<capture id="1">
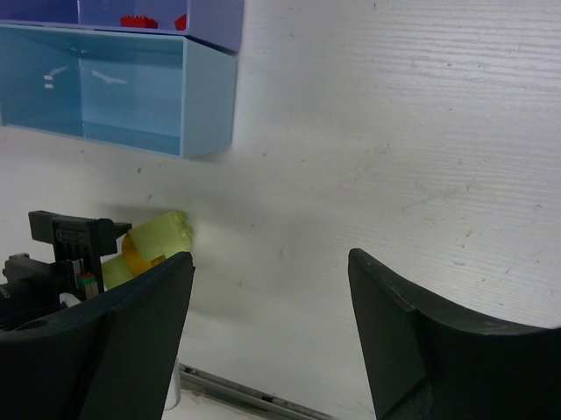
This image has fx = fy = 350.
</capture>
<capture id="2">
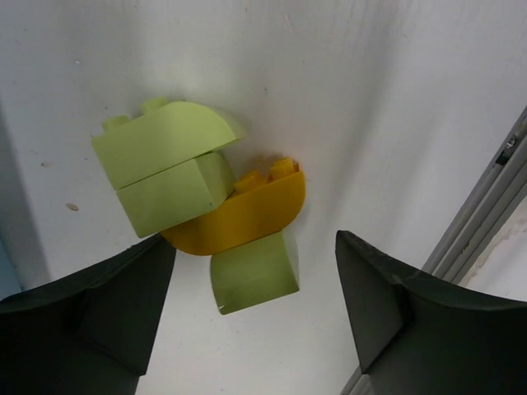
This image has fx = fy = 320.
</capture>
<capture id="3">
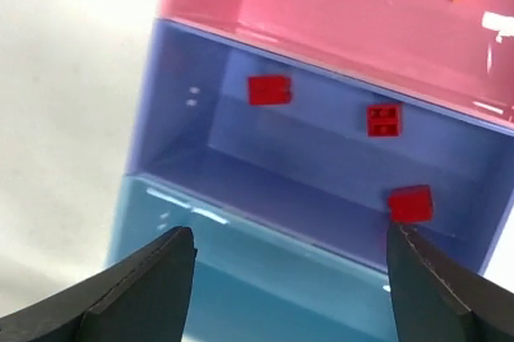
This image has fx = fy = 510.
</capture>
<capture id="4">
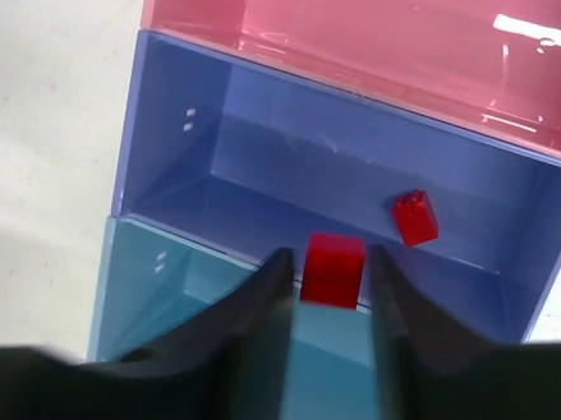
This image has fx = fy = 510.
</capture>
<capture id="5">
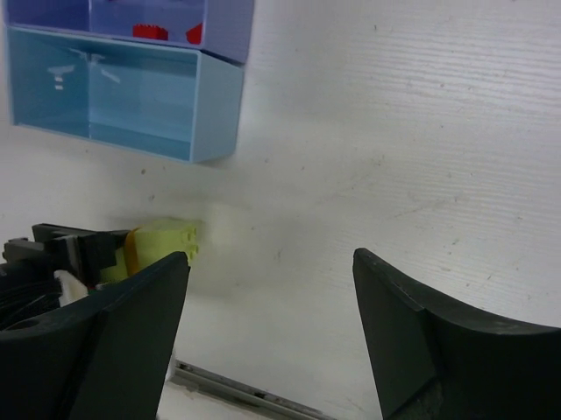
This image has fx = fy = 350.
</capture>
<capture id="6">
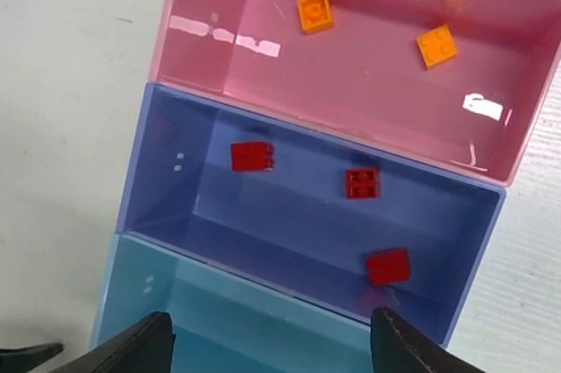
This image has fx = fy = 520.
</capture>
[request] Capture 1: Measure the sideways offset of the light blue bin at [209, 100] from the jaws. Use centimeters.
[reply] 4.5 centimeters left
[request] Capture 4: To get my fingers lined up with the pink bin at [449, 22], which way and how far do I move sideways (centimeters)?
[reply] 5.0 centimeters right
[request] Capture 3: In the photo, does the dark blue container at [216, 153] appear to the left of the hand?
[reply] yes
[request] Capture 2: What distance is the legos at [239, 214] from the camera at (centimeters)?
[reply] 12.7 centimeters
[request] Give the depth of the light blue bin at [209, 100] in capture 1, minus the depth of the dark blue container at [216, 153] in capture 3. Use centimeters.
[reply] -5.8 centimeters
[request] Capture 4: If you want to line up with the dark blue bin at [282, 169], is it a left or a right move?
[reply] left
